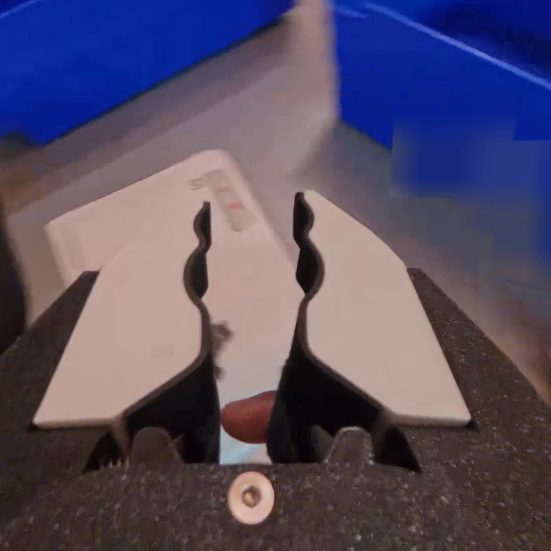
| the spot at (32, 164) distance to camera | 284 mm |
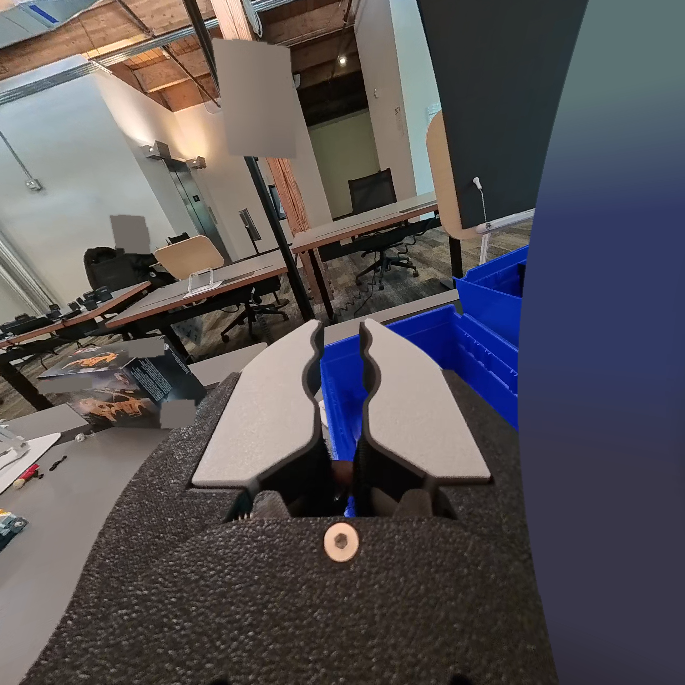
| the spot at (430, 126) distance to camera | 529 mm |
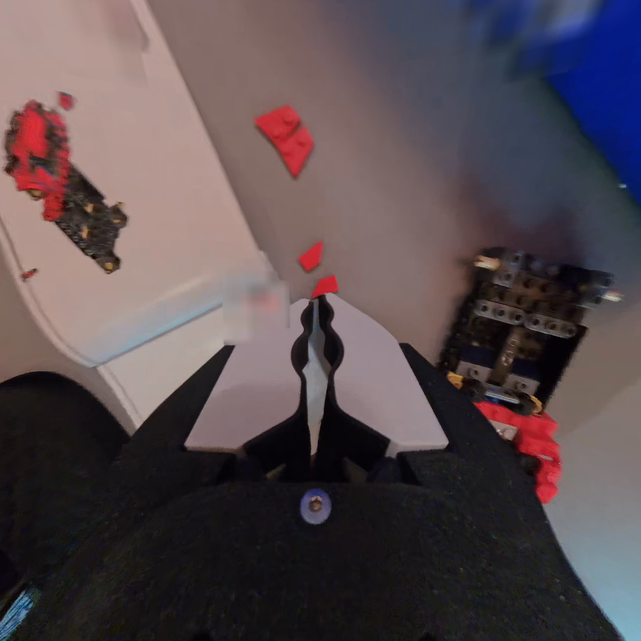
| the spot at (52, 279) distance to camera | 143 mm |
